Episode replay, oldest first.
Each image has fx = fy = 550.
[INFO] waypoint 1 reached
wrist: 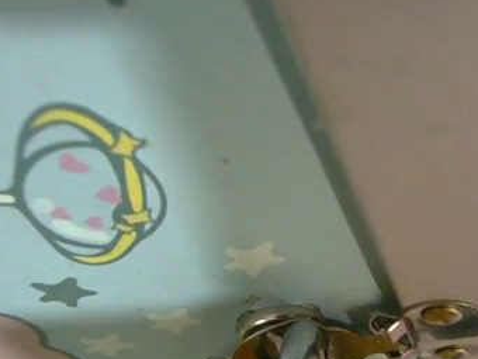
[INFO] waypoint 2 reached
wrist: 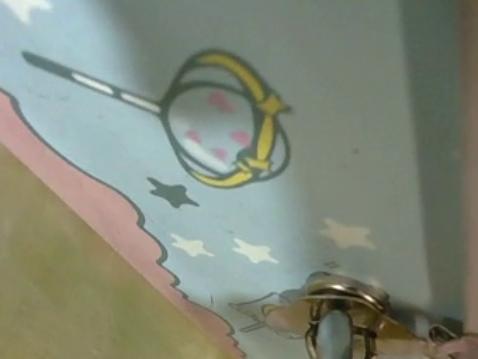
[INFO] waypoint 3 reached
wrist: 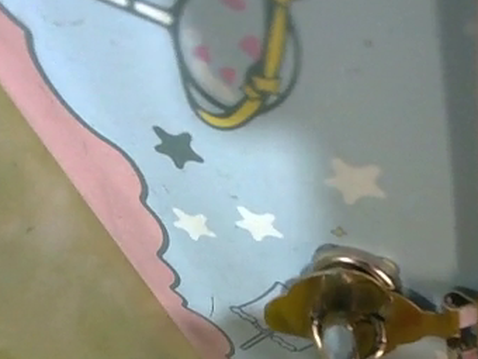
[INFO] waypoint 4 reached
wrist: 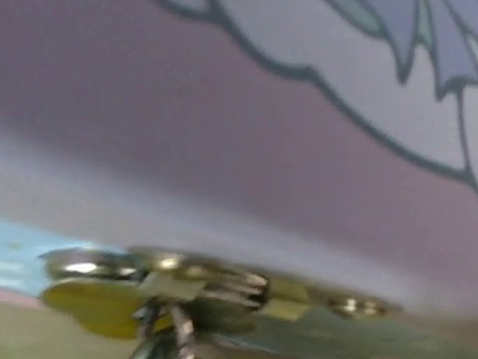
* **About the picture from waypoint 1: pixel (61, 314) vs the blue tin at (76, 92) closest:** The blue tin at (76, 92)
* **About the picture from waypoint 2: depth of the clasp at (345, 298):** 7.4 centimeters
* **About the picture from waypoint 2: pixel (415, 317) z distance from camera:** 7.5 centimeters
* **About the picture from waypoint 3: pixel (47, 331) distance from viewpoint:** 8.4 centimeters
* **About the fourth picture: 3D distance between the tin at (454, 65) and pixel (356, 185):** 1.6 centimeters
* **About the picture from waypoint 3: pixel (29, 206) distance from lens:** 8.0 centimeters
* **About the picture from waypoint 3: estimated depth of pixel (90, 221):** 9.0 centimeters
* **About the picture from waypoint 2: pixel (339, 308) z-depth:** 7.6 centimeters
